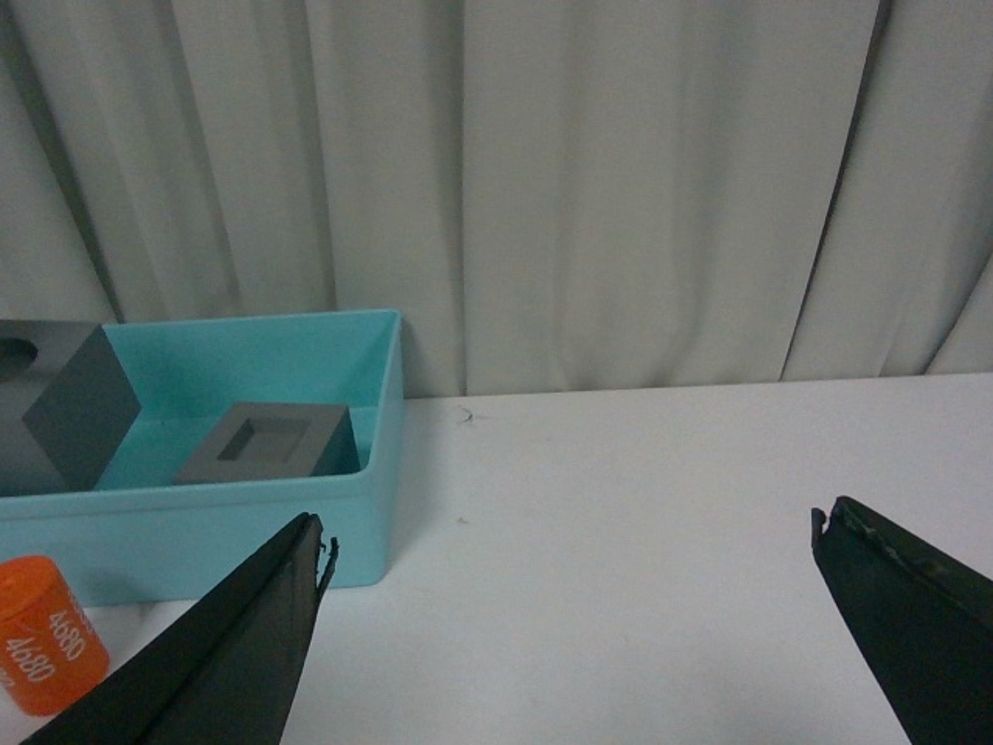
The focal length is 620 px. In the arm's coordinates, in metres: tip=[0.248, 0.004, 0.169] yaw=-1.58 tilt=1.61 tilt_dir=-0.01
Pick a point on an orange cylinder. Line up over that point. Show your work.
Orange cylinder: at (39, 629)
Going straight down, the gripper lands: below the image
Error right in the image ≈ -0.252 m
Error up in the image ≈ 0.142 m
Image right, in the arm's axes = (cos(yaw), sin(yaw)) = (cos(-1.58), sin(-1.58)) = (-0.009, -1.000)
Image up, in the arm's axes = (-sin(yaw), cos(yaw)) = (1.000, -0.009)
Move = error right × image right + error up × image up = -0.252 × (-0.009, -1.000) + 0.142 × (1.000, -0.009) = (0.144, 0.251) m
Goal = tip + move = (0.248, 0.004) + (0.144, 0.251) = (0.392, 0.255) m
Length of the move = √(0.144² + 0.251²) = 0.289 m
Already lined up (within 0.02 m)? 0.289 ≥ 0.02, so no
